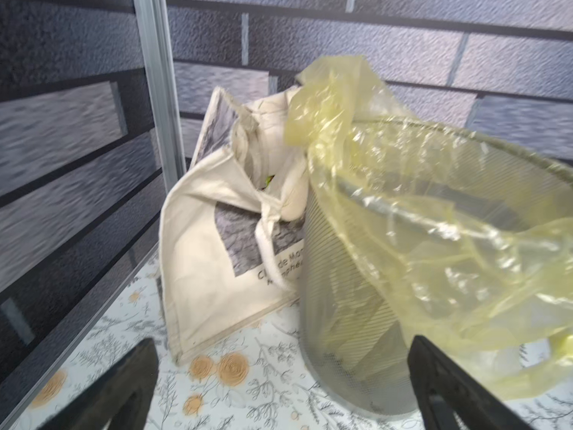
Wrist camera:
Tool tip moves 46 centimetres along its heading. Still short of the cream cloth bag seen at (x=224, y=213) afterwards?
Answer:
No
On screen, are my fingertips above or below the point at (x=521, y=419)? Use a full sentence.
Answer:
The fingertips appear above the point at (x=521, y=419) in the camera image.
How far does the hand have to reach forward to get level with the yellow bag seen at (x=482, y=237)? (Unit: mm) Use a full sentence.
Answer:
Along where the gripper points, the separation between its tips and the yellow bag seen at (x=482, y=237) is 46 millimetres.
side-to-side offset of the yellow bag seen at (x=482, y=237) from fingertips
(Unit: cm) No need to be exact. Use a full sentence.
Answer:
Seen from the wrist camera, the yellow bag seen at (x=482, y=237) is offset from the fingertips by 10 centimetres to the right.
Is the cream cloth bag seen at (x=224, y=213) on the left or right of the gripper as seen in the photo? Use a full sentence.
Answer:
To grasp the cream cloth bag seen at (x=224, y=213), the jaws have to slide left.
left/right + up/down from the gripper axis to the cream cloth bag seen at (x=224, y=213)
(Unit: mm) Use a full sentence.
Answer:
In the tool frame, pointing the fingers straight at the cream cloth bag seen at (x=224, y=213) calls for a shift of 75 millimetres to the left and 83 millimetres down.
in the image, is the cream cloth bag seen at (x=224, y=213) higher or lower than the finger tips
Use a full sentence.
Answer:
In the image, the cream cloth bag seen at (x=224, y=213) appears higher than the finger tips.
